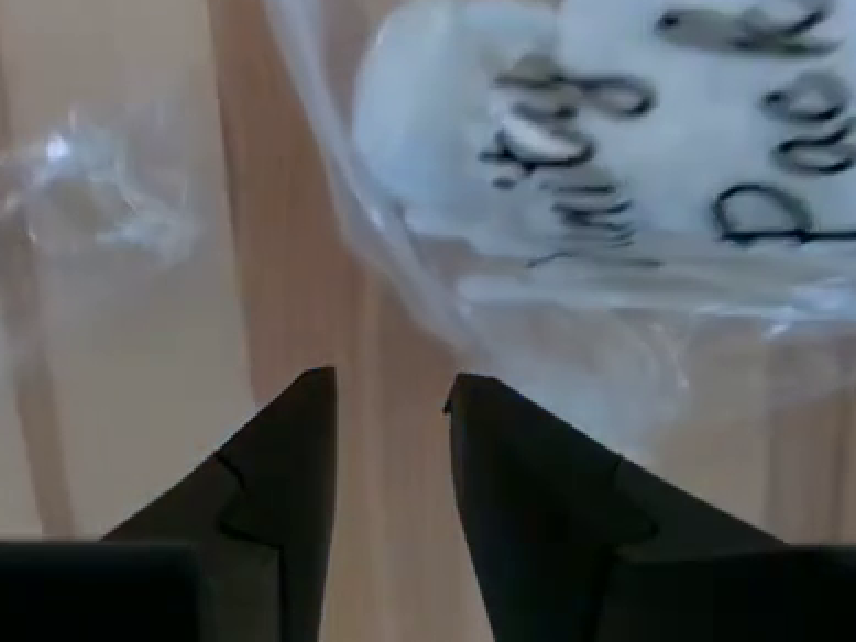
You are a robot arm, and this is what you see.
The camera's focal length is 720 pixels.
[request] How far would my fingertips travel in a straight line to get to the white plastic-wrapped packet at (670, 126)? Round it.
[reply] The gap is 2 inches.
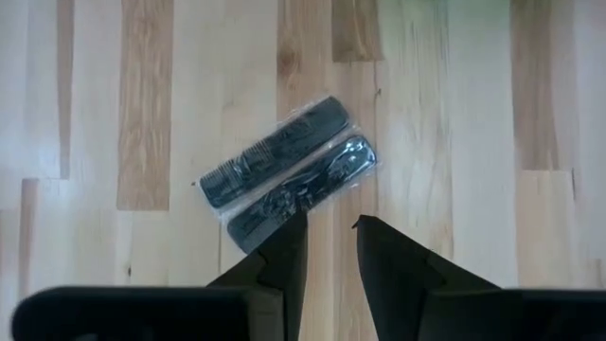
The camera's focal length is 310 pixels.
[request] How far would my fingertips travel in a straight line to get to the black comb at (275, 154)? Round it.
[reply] The gap is 5 inches.
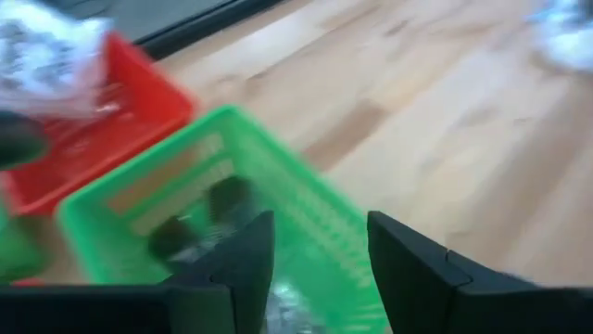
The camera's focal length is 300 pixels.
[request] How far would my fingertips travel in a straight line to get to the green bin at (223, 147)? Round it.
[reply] The gap is 5 inches.
